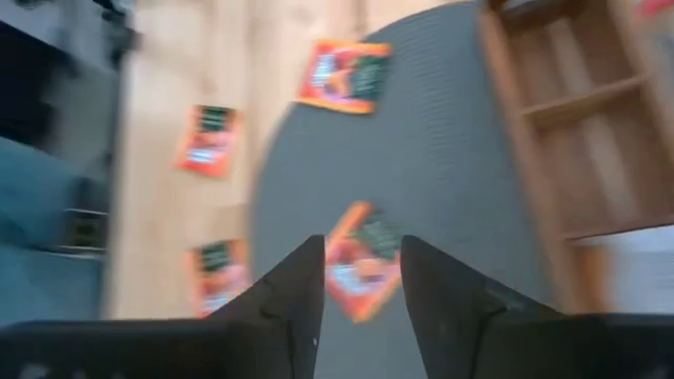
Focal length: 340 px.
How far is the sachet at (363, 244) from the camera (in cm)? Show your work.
Physical span ≈ 9.6 cm
Opposite edges: (363, 201), (363, 321)
Span in the image = 321 - 201 = 120 px
Distance = focal length · physical span / span in the image = 340 · 9.6 / 120 = 27.2 cm
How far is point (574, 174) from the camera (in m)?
0.225
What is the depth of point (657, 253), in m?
0.176
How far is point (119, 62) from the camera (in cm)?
46.6
